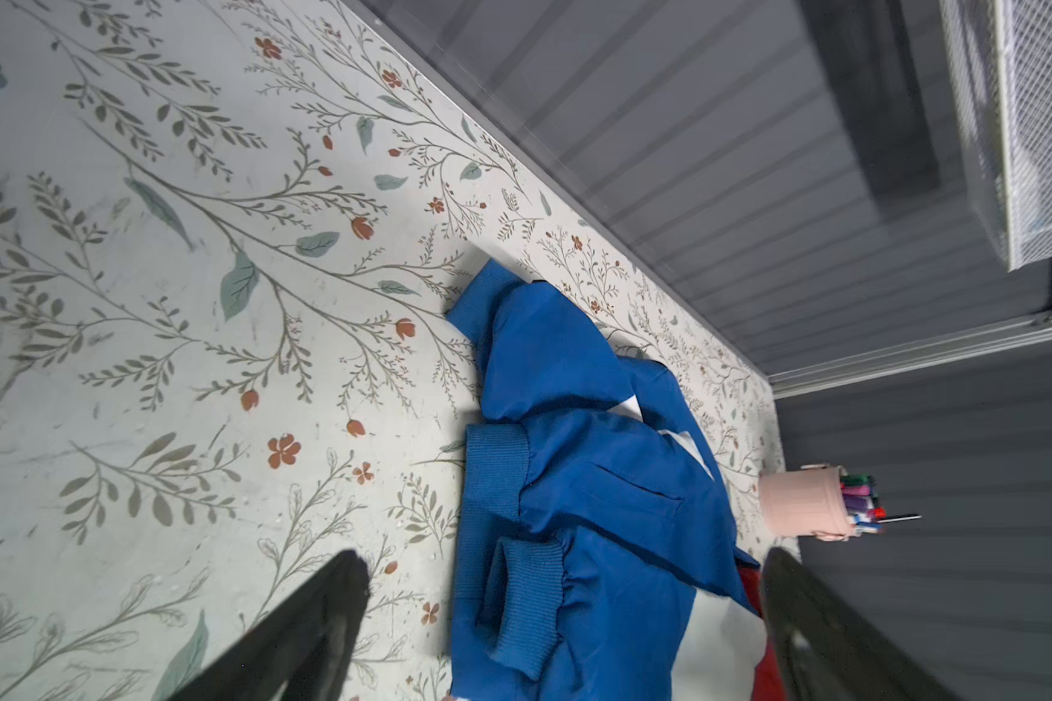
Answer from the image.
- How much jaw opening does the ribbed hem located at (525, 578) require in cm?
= 4.8
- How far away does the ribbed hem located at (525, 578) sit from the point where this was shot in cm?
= 25.0
